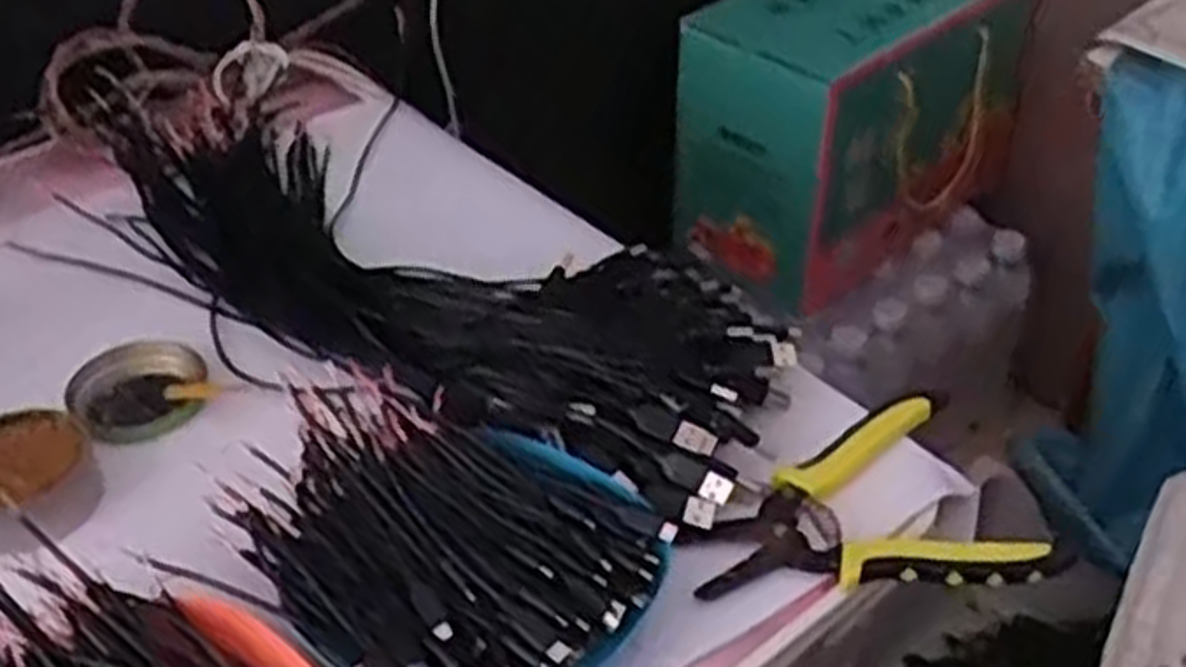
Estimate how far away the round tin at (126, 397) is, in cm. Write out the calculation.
Edges: (64, 400), (204, 401)
Physical span ≈ 7.1 cm
Apparent span = √((204 - 64)² + (401 - 400)²) = 140 px
Focal length ≈ 1250 px
Distance from the camera = focal length × physical span / apparent span = 1250 × 7.1 / 140 = 63.4 cm
